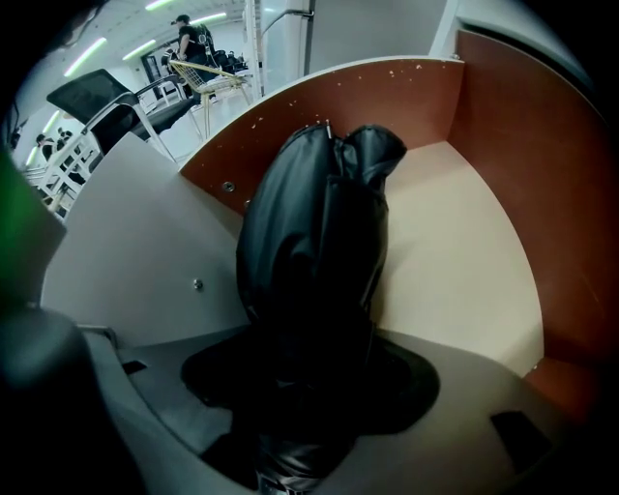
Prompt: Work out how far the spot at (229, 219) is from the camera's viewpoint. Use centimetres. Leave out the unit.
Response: 13

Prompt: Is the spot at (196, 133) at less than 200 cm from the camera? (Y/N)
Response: Y

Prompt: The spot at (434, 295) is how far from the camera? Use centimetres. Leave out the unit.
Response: 9

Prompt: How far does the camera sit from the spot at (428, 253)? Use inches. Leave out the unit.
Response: 4

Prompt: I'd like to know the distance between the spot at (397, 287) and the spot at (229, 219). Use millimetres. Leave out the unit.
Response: 161

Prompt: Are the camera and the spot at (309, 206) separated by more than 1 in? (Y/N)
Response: Y

